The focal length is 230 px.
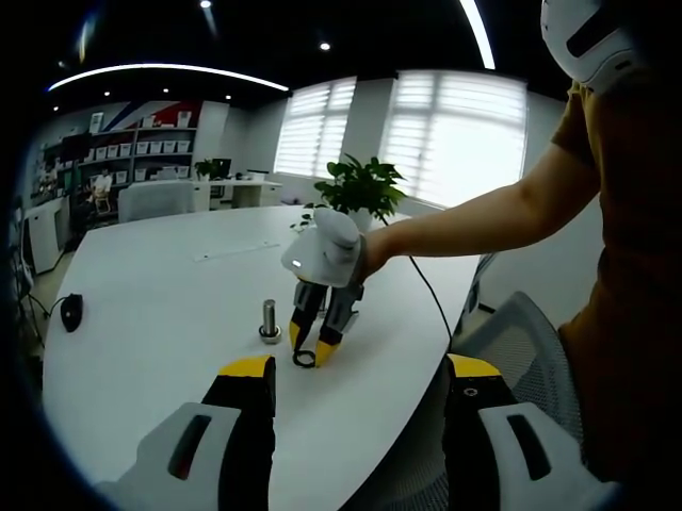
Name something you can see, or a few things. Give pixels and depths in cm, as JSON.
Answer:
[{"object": "washer", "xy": [306, 359], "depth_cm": 30.2}, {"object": "bolt", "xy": [269, 320], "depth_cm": 29.9}]

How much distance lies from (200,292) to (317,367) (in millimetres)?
287

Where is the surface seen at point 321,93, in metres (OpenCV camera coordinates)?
(-0.506, -2.966, 3.095)

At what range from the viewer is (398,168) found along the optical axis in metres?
2.568

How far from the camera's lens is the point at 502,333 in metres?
0.314

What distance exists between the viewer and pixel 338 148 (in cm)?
311.2

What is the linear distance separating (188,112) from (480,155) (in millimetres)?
5262

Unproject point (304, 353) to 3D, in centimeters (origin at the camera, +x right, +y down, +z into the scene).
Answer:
(-6.8, 13.5, 31.0)

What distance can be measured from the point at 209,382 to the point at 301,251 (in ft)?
0.676

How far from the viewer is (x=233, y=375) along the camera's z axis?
0.083m

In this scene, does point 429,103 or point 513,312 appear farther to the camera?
point 429,103

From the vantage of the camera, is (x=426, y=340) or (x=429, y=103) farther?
(x=429, y=103)

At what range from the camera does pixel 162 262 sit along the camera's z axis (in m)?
0.442

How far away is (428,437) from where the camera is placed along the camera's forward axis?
7.86 inches

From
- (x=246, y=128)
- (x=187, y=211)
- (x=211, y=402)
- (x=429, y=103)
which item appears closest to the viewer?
(x=211, y=402)

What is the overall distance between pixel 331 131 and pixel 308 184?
3.173 feet

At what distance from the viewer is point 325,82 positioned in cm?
299.4

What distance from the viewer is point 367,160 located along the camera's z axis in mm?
2752
